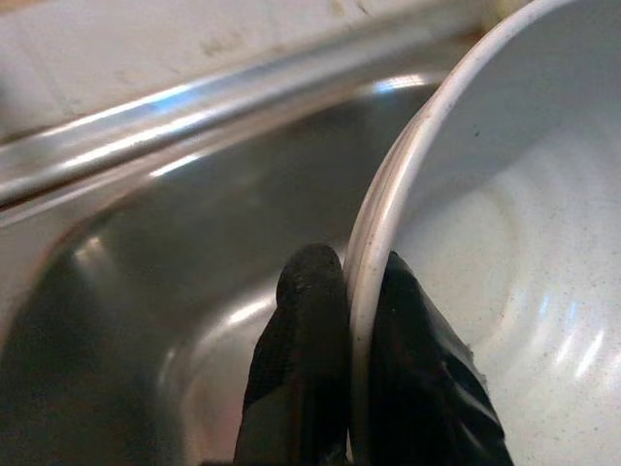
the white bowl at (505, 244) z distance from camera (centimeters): 14
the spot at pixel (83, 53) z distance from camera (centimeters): 30
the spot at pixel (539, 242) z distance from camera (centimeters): 14
